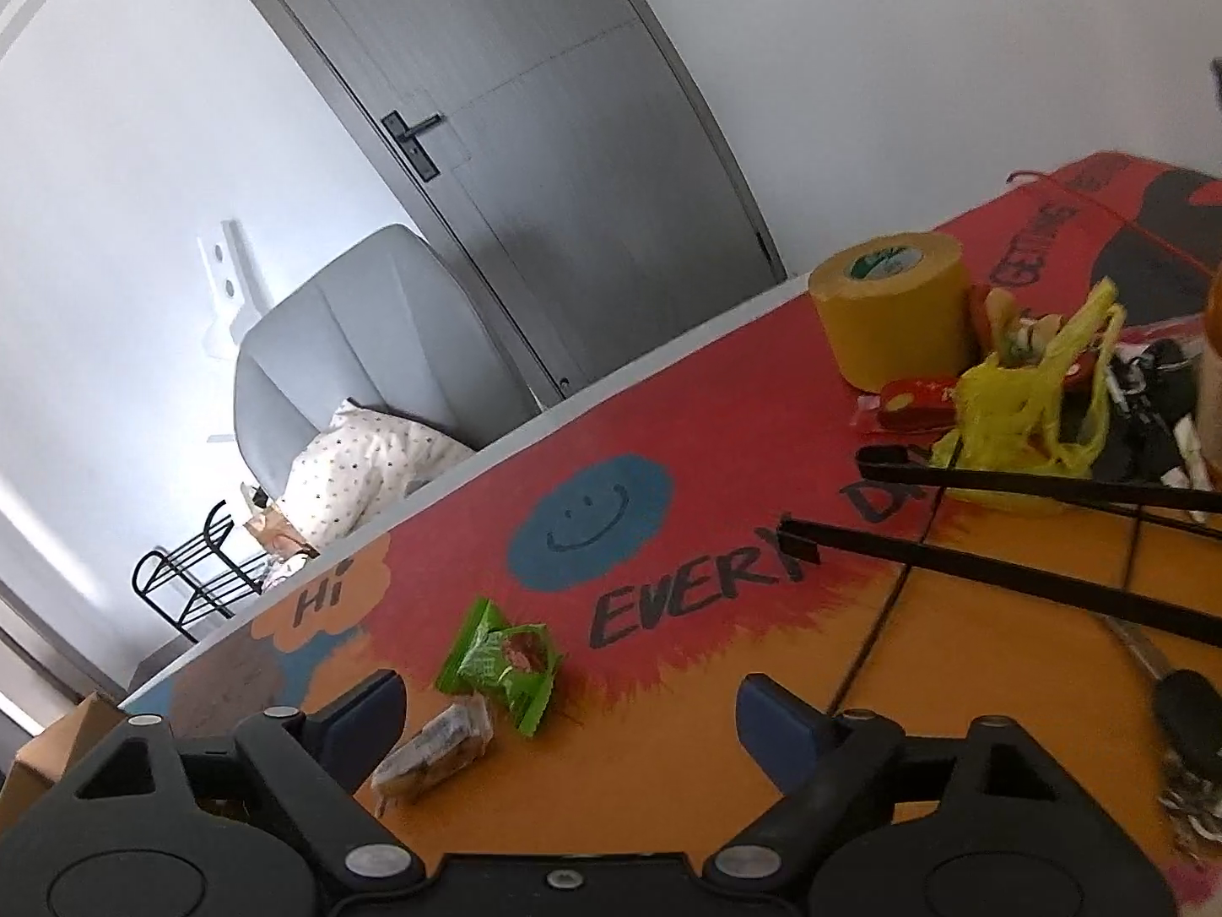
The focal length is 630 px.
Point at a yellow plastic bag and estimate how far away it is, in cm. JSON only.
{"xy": [1019, 411], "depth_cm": 17.5}
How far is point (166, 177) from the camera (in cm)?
137.8
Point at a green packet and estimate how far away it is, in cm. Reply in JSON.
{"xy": [500, 660], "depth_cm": 23.8}
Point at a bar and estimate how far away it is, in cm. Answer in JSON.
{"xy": [432, 751], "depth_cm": 23.0}
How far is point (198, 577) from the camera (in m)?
2.24
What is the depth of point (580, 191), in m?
1.58
